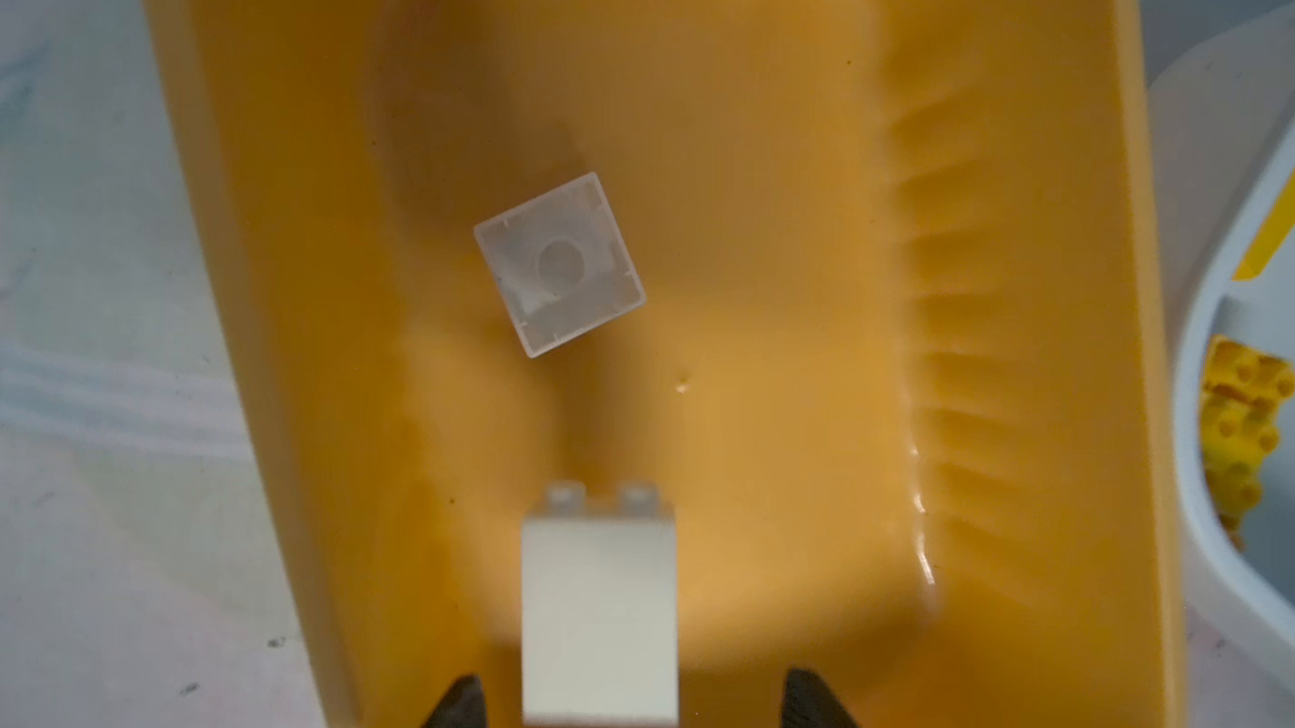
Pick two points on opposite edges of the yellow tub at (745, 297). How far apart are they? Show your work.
Physical size ≈ 16.7 cm
Endpoints: (218, 297), (1157, 297)
Size in pixels = 1157 - 218 = 939 px
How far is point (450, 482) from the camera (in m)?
0.16
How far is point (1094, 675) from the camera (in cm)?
14.1
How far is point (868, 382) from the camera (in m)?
0.18
